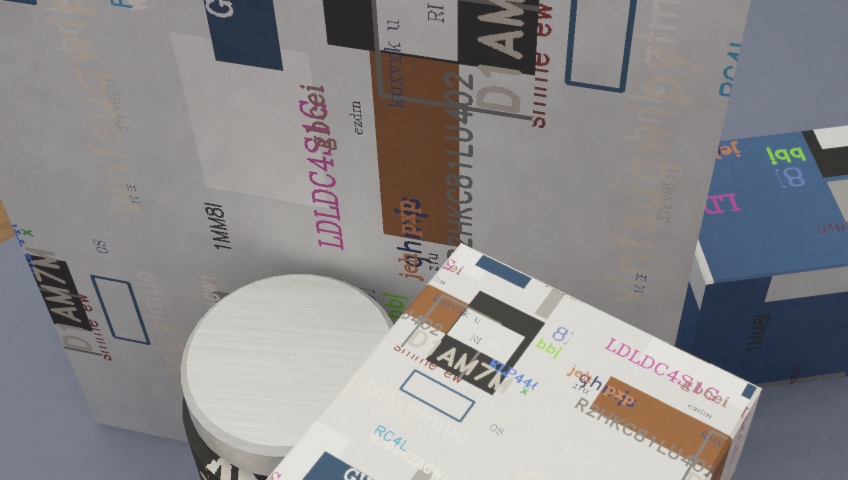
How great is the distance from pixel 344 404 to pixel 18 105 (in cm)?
15.8

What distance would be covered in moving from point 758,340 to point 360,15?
235 millimetres

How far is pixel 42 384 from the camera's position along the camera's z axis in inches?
19.52

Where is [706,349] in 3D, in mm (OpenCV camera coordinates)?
(103, 40, 459)

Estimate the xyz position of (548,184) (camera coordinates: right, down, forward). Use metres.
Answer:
(0.032, -0.014, 0.319)

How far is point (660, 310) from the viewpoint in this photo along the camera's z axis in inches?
13.63

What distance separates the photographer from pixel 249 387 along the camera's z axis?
340 mm

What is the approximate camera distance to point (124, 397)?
0.46 m

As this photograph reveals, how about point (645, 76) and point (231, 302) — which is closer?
point (645, 76)

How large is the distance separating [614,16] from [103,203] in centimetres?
17.3

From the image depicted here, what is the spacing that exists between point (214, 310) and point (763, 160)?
219 millimetres

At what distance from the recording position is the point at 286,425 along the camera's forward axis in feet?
1.09

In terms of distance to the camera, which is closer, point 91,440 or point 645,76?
point 645,76

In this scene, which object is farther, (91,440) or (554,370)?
(91,440)

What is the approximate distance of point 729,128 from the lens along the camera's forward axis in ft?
1.89

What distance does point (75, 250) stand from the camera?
1.297 feet

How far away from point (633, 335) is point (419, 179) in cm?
9.5

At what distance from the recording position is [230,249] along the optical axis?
374 millimetres

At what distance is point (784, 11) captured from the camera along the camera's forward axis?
62.9cm

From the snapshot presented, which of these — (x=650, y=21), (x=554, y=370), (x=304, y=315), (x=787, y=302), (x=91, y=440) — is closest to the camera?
(x=554, y=370)

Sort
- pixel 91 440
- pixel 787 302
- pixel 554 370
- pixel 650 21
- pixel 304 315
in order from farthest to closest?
pixel 91 440 > pixel 787 302 > pixel 304 315 > pixel 650 21 > pixel 554 370

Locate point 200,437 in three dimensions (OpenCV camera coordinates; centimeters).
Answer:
(-6.2, 5.5, 35.0)

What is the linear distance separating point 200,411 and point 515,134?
0.11 m
